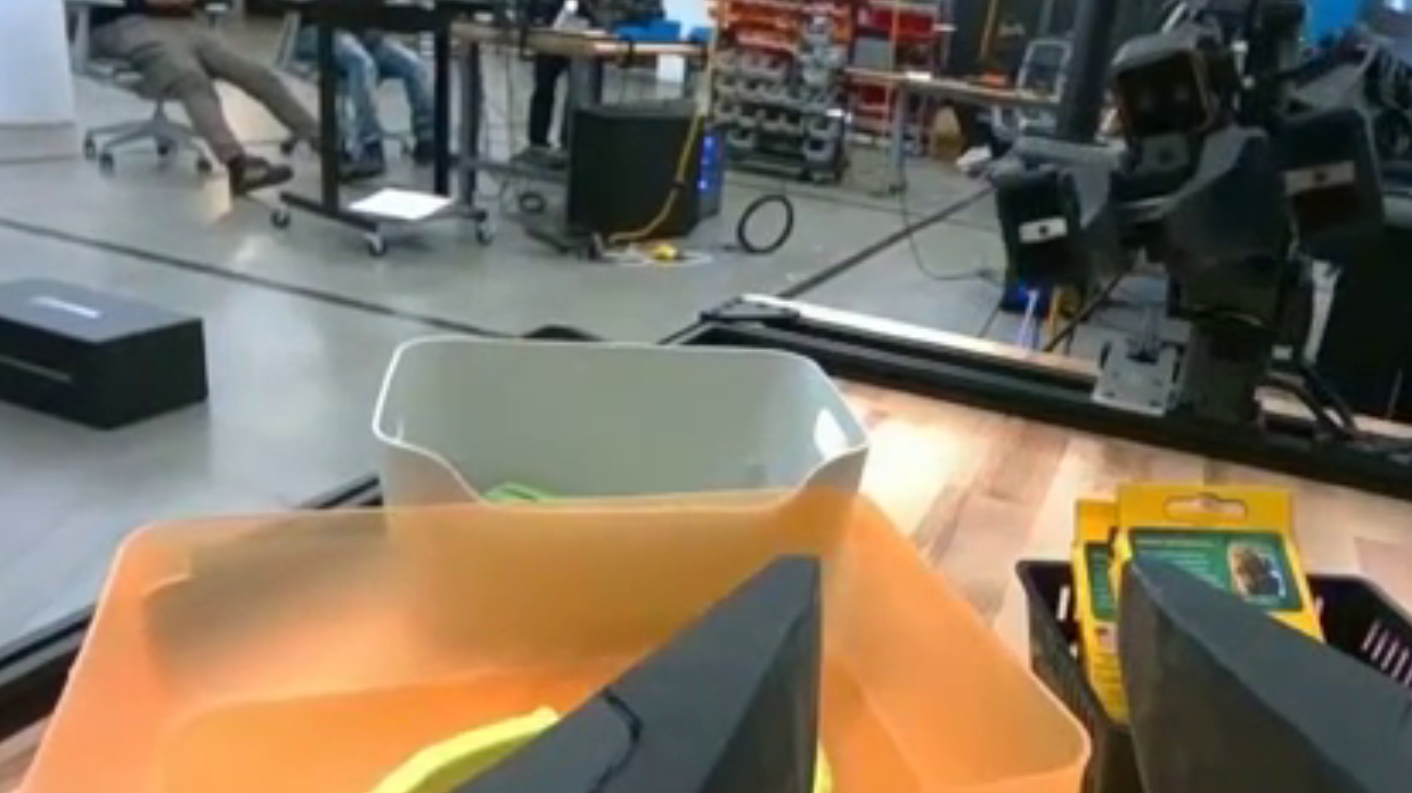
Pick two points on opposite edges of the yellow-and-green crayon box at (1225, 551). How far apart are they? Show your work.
Physical size ≈ 6.7 cm
Edges: (1115, 533), (1301, 564)
Apparent size = √((1301 − 1115)² + (564 − 533)²) = 189 px
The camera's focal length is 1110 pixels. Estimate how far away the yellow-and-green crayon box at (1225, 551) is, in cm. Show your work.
Depth = focal length × physical size ÷ apparent size = 1110 × 6.7 ÷ 189 = 39.3 cm
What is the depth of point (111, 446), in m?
2.109
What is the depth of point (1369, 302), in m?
1.007
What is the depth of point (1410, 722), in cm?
7.1
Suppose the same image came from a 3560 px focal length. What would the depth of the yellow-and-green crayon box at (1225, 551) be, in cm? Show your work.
Depth = focal length × physical size ÷ apparent size = 3560 × 6.7 ÷ 189 = 126.2 cm
